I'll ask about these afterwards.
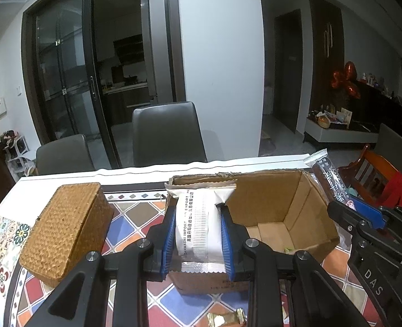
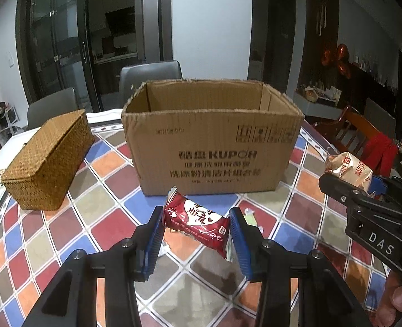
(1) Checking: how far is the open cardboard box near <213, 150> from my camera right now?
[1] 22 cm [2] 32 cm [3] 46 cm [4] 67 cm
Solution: [1]
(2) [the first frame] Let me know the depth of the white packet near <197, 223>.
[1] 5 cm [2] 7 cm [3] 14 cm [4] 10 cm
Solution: [4]
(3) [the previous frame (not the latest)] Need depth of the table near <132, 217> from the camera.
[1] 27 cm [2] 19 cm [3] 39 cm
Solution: [3]
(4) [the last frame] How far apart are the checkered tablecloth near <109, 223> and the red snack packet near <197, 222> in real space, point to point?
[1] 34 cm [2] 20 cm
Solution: [2]
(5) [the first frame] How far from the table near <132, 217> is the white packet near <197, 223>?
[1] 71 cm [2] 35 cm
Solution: [2]
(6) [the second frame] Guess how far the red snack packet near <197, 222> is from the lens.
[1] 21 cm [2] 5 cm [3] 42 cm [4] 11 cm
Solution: [4]
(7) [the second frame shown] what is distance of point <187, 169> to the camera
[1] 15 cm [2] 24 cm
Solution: [2]
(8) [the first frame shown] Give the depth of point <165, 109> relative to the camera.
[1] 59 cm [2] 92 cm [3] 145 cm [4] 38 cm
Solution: [2]
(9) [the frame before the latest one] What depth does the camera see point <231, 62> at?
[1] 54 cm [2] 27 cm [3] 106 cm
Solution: [3]
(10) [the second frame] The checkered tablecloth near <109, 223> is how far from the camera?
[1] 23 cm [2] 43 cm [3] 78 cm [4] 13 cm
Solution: [1]
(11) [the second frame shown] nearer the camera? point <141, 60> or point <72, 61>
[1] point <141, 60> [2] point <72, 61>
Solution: [1]
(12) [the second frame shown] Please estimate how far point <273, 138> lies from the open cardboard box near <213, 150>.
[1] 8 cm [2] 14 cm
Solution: [1]
